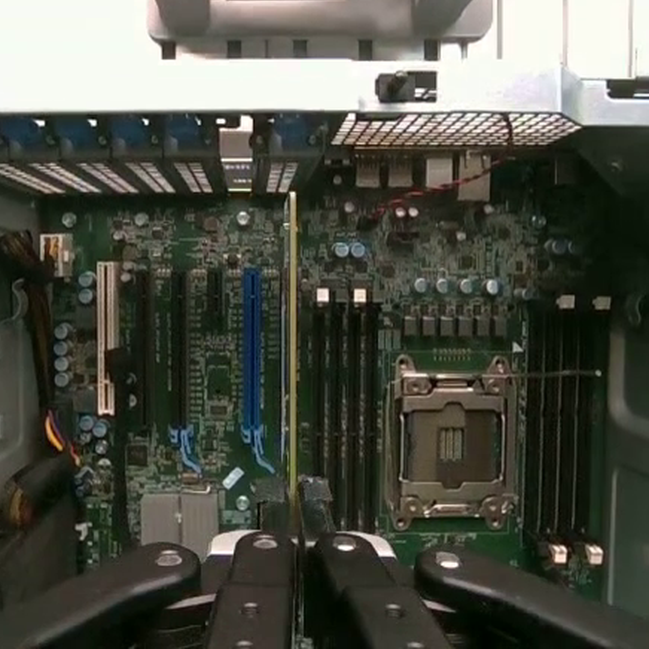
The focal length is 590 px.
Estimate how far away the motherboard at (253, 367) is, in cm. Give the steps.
True size ~ 31.7 cm
Edge pixels: (53, 362), (602, 378)
Size in the image = sqrt((602 - 53)**2 + (378 - 362)**2) = 549 px
Depth = focal length * true size / size in the image = 590 * 31.7 / 549 = 34.1 cm
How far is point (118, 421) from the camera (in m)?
0.328
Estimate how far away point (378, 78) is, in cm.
18.6
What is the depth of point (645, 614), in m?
0.310
